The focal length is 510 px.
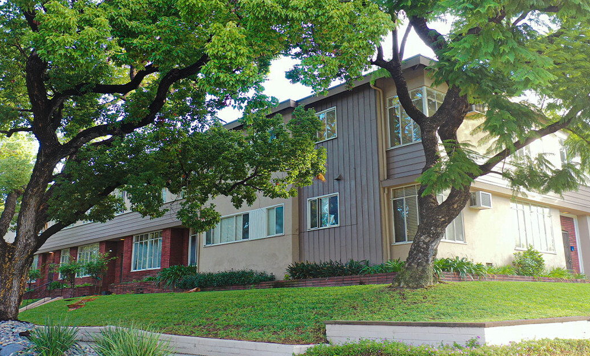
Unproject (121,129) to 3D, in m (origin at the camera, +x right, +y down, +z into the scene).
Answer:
(-4.62, -1.29, 13.70)

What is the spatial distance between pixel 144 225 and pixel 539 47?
22.7 metres

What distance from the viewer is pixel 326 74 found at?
10452 mm

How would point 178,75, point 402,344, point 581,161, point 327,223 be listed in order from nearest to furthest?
point 402,344, point 581,161, point 178,75, point 327,223

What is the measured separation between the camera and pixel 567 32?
957 centimetres

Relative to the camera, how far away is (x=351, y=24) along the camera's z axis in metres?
9.95

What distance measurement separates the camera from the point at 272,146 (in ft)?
46.9

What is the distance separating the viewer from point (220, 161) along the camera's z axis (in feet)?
46.5

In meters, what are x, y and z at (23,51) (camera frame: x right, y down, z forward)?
(-7.08, -3.29, 13.55)

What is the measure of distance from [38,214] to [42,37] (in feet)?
18.3

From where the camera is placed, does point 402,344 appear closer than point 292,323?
Yes

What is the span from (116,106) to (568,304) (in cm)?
1333

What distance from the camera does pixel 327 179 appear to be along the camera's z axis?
18627 millimetres

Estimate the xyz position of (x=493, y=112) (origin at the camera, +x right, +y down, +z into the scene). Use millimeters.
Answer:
(3525, -1161, 8911)

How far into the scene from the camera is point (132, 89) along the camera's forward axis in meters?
13.1

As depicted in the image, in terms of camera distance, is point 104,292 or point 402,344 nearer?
point 402,344

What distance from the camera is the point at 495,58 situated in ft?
27.1

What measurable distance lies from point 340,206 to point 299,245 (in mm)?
2418

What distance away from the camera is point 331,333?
927 centimetres

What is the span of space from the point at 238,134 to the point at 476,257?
28.5 ft

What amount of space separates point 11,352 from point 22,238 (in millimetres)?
4584

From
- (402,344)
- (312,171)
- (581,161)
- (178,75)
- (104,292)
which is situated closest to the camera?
(402,344)
